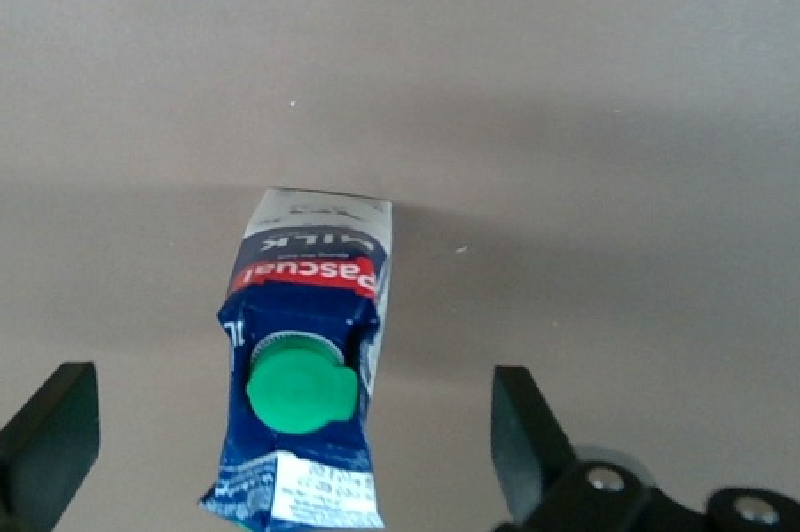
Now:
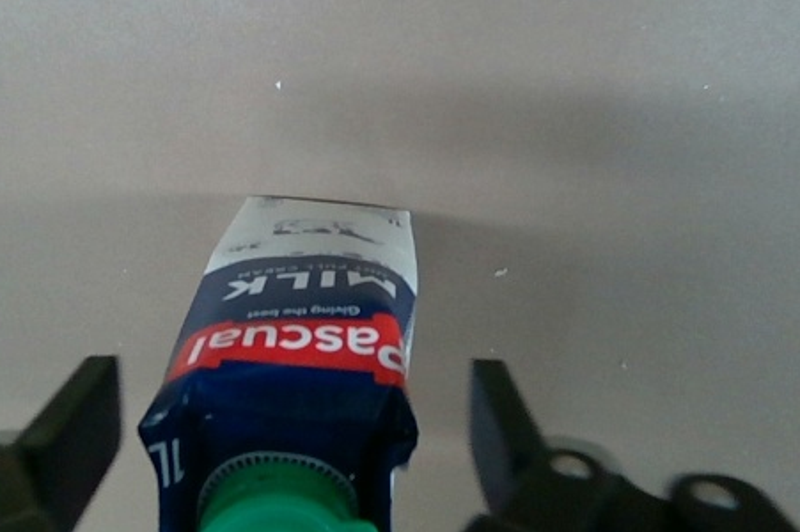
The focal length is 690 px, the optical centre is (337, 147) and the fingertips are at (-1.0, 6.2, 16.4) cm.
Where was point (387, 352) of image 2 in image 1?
[364, 278]
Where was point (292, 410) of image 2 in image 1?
[307, 307]
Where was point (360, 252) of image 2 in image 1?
[351, 225]
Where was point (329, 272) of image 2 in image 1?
[329, 235]
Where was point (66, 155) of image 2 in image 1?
[128, 154]
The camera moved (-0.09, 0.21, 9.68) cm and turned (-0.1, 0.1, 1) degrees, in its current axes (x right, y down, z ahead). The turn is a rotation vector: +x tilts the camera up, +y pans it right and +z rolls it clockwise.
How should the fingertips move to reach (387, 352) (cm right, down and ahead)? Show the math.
In image 1: (364, 278)
Lens distortion: small
Corrected for the turn = (364, 278) rotated by (0.1, -0.1, -1) degrees = (365, 276)
Parallax in y = 276 - 352 = -76 px
Pixels from centre = 276 - 147 = 129 px
Depth = (focal length × move down - pixels from centre × move ahead) / parallax = (690 × 0.21 - 129 × 9.68) / (-76) = (144.9 - 1248.72) / (-76) = -1103.82 / (-76) = 14.5 cm
Right of the camera = (x - centre x) × depth / focal length = (387 - 337) × 14.5 / 690 = 1.1 cm
Down from the camera = (y - centre y) × depth / focal length = (352 - 147) × 14.5 / 690 = 4.3 cm
From the fingertips = (right, down, depth) - fingertips = (1.1, 4.3, 14.5) - (-1.0, 6.2, 16.4) = (2.1, -1.9, -1.9) cm
Between the fingers? no
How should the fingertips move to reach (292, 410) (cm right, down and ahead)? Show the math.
In image 1: (307, 307)
Lens distortion: small
Corrected for the turn = (307, 307) rotated by (0.1, -0.1, -1) degrees = (309, 306)
Parallax in y = 306 - 410 = -104 px
Pixels from centre = 306 - 147 = 159 px
Depth = (focal length × move down - pixels from centre × move ahead) / parallax = (690 × 0.21 - 159 × 9.68) / (-104) = (144.9 - 1539.12) / (-104) = -1394.22 / (-104) = 13.4 cm
Right of the camera = (x - centre x) × depth / focal length = (292 - 337) × 13.4 / 690 = -0.9 cm
Down from the camera = (y - centre y) × depth / focal length = (410 - 147) × 13.4 / 690 = 5.1 cm
From the fingertips = (right, down, depth) - fingertips = (-0.9, 5.1, 13.4) - (-1.0, 6.2, 16.4) = (0.1, -1.1, -3.0) cm
Between the fingers? maybe
